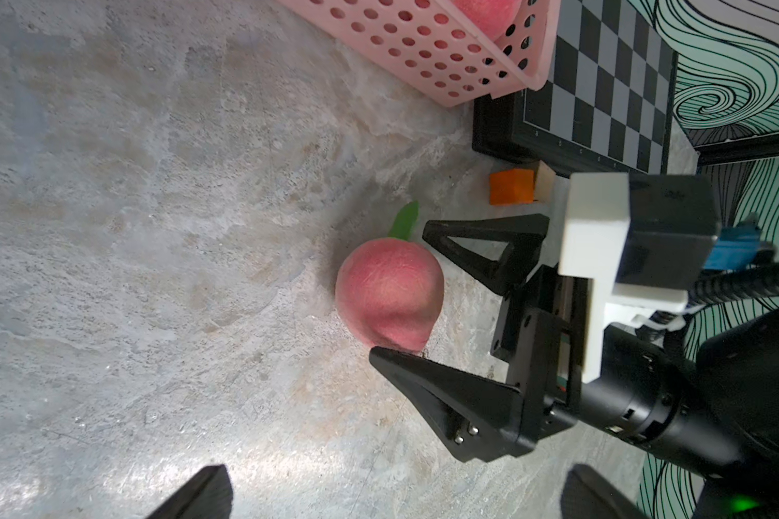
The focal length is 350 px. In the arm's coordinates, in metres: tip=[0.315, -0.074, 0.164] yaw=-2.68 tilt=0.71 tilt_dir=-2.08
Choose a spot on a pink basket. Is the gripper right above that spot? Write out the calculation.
Pink basket: at (384, 10)
Spot straight below the gripper: (247, 348)
Offset right in the picture ≈ 0.074 m
Offset up in the picture ≈ 0.194 m
Picture right, in the arm's axes = (cos(yaw), sin(yaw)) = (cos(-2.68), sin(-2.68)) = (-0.895, -0.445)
Picture up, in the arm's axes = (-sin(yaw), cos(yaw)) = (0.445, -0.895)
Move = offset right × picture right + offset up × picture up = 0.074 × (-0.895, -0.445) + 0.194 × (0.445, -0.895) = (0.020, -0.207) m
Goal = tip + move = (0.315, -0.074) + (0.020, -0.207) = (0.335, -0.281) m
Distance to move = √(0.020² + (-0.207)²) = 0.208 m
Lined up (within 0.02 m)? 0.208 ≥ 0.02, so no
